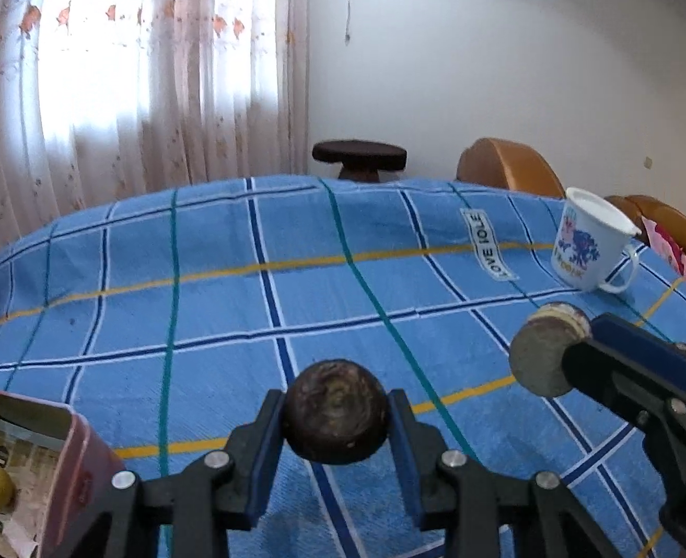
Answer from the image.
1. Determine the distance from point (385, 331) to point (440, 169). Use mm. Format: JSON
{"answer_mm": 2324}
2. please estimate depth for point (416, 268)
Use mm. Format: JSON
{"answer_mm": 289}
3. Which would the camera see as farther away: point (121, 353) or point (440, 169)? Format: JSON
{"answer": "point (440, 169)"}
4. Distance from point (480, 458) to point (121, 353)? Use mm. Format: JSON
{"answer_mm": 240}
5. Need to know how much deeper point (118, 117) is than point (385, 331). Use mm. Format: JSON
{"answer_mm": 600}
